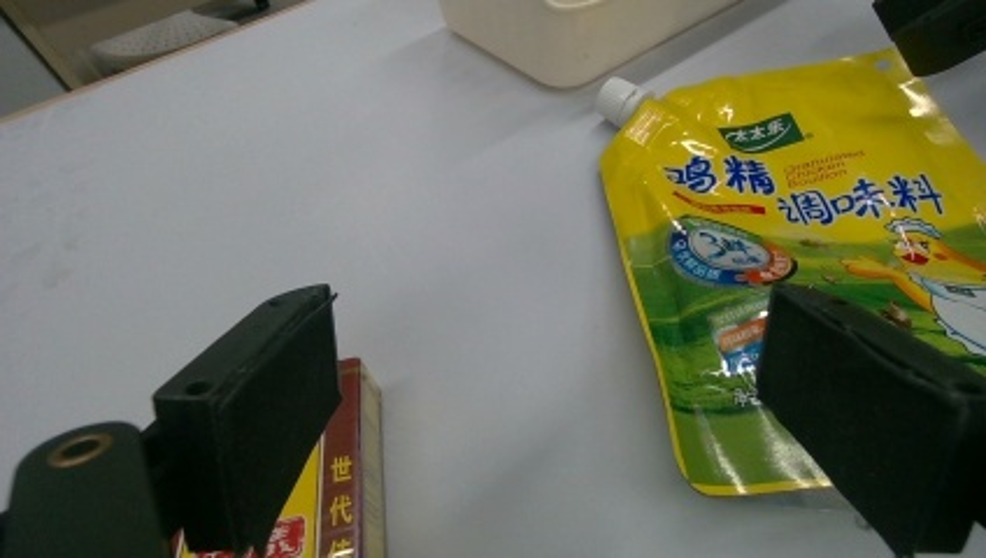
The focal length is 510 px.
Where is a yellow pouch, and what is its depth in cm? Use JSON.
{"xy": [796, 175], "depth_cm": 20.9}
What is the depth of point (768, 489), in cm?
12.2
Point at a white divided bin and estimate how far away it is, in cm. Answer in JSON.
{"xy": [563, 40], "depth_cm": 24.7}
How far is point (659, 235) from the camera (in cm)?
18.3
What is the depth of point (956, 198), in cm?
19.1
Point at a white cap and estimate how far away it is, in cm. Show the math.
Position in the image: (622, 96)
Endpoints: (605, 82), (633, 110)
Span in pixels = √((633 - 605)² + (110 - 82)²) = 40 px
True span ≈ 2.0 cm
Depth = focal length × true span / span in pixels = 510 × 2.0 / 40 = 25.5 cm
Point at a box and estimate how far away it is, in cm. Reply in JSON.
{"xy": [331, 524], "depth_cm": 12.8}
